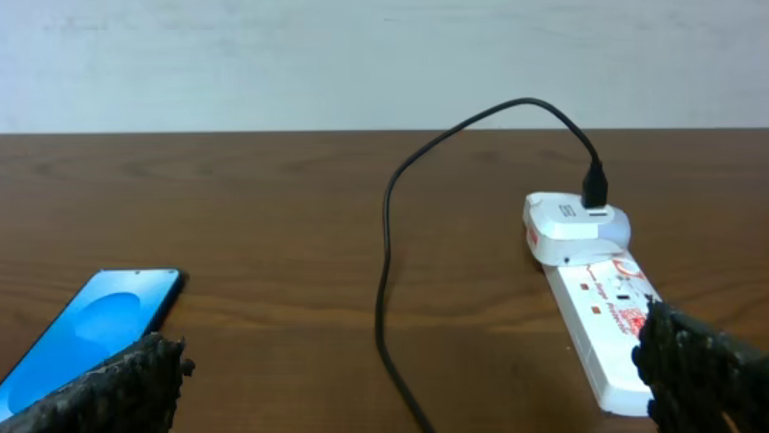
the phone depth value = 13.2 inches
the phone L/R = Left
